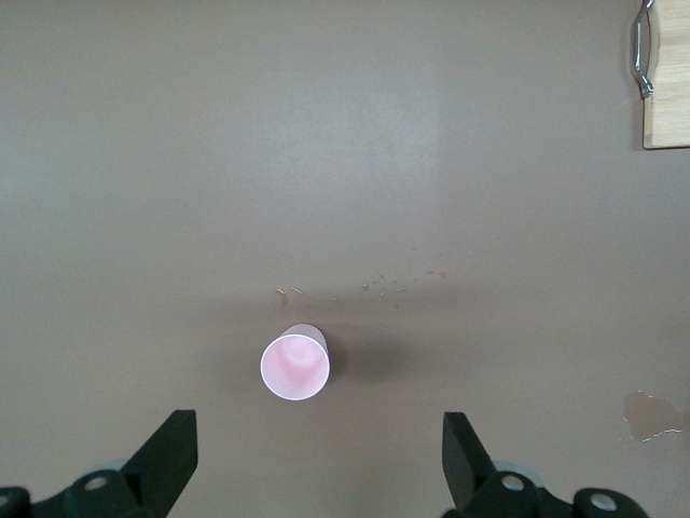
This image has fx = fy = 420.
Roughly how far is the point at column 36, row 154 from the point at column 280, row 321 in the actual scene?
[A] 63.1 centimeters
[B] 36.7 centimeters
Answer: [B] 36.7 centimeters
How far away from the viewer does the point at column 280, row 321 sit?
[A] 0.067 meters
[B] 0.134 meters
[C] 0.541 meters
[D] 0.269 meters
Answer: [C] 0.541 meters
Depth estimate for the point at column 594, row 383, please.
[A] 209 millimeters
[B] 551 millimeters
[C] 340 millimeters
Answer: [B] 551 millimeters
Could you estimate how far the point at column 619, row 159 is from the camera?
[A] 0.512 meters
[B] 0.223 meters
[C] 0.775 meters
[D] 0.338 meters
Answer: [A] 0.512 meters
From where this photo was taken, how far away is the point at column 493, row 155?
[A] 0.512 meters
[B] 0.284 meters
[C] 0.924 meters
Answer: [A] 0.512 meters
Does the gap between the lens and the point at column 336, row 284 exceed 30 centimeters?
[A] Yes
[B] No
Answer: [A] Yes
